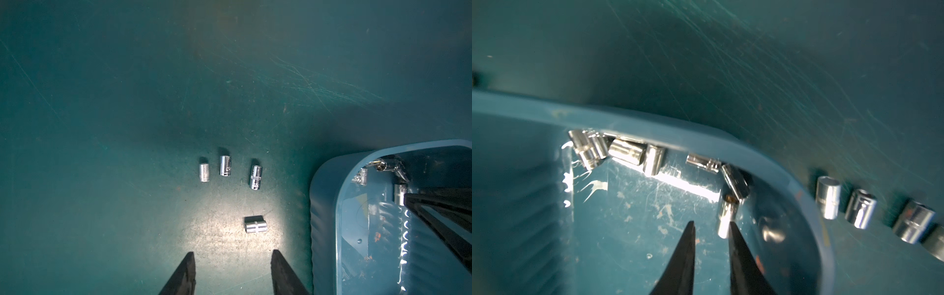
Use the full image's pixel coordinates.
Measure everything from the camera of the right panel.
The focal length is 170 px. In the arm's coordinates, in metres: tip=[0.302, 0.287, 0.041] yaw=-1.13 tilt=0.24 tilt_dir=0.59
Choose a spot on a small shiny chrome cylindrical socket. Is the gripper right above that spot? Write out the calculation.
Small shiny chrome cylindrical socket: at (727, 214)
Spot straight below the gripper: (708, 209)
Error right in the image ≈ 0.013 m
Error up in the image ≈ 0.003 m
Image right, in the arm's axes = (cos(yaw), sin(yaw)) = (cos(-1.13), sin(-1.13)) = (0.427, -0.904)
Image up, in the arm's axes = (-sin(yaw), cos(yaw)) = (0.904, 0.427)
Move = error right × image right + error up × image up = 0.013 × (0.427, -0.904) + 0.003 × (0.904, 0.427) = (0.008, -0.010) m
Target = tip + move = (0.302, 0.287) + (0.008, -0.010) = (0.310, 0.277) m
Distance to move = √(0.008² + (-0.010)²) = 0.013 m
Lined up (within 0.02 m)? 0.013 < 0.02, so yes
